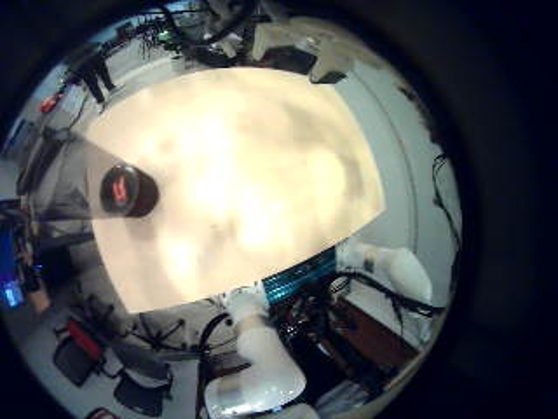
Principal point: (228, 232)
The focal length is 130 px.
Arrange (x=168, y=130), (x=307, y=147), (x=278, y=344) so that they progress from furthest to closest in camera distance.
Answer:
(x=307, y=147) → (x=168, y=130) → (x=278, y=344)

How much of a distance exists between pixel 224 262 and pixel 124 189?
274 mm

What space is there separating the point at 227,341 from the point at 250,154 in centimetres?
175.1

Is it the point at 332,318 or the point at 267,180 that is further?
the point at 332,318

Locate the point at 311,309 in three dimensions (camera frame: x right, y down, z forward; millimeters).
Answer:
(397, 369, 494)

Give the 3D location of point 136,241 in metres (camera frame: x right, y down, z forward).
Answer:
(-0.245, 0.026, 0.309)

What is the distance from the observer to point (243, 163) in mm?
315

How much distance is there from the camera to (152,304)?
330 millimetres

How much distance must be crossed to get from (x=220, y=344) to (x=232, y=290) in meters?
1.462

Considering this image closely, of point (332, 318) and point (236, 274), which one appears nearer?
point (236, 274)

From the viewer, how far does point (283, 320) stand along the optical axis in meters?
0.462

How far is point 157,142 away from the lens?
0.287m

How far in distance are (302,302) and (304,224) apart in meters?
0.336

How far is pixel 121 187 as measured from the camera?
16.8 centimetres

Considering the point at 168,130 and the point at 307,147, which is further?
the point at 307,147

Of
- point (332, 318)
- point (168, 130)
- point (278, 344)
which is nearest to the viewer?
point (278, 344)

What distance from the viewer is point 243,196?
323 millimetres

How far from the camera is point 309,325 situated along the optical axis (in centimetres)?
51.2

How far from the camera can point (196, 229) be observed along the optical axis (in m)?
0.321

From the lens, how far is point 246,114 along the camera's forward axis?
0.299 metres

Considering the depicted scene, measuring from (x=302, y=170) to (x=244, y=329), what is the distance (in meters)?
0.445

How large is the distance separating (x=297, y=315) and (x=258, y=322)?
36.1 centimetres

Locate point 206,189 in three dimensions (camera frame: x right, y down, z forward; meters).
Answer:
(-0.052, -0.107, 0.314)
